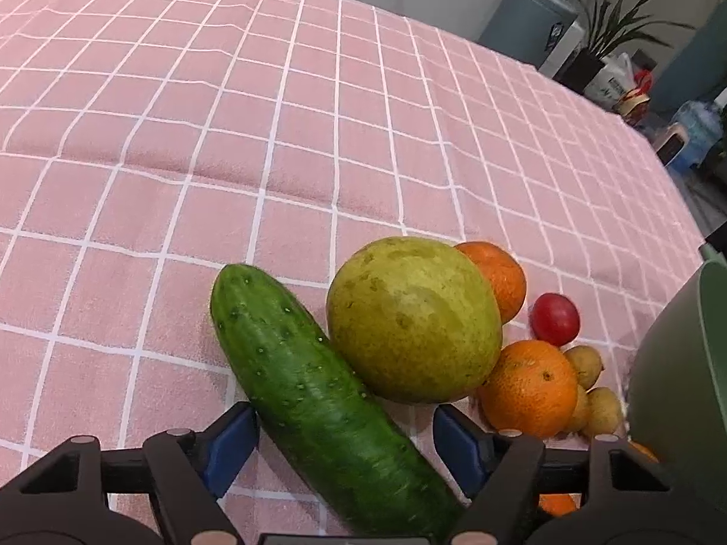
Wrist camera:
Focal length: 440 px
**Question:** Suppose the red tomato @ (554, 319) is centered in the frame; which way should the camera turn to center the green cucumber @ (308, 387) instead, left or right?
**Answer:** Left

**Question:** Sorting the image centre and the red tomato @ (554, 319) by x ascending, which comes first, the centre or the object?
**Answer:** The centre

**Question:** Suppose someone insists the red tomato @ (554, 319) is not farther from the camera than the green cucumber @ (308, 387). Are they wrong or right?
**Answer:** Wrong

